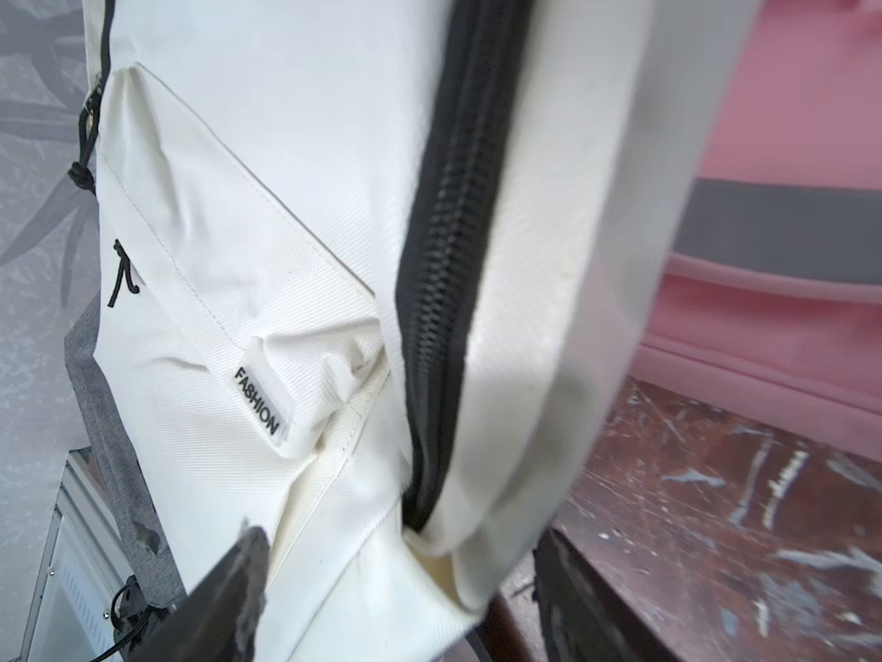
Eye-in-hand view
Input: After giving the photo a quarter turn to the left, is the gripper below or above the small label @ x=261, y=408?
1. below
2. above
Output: 2
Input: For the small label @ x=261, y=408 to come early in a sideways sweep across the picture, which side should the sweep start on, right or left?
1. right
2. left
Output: 2
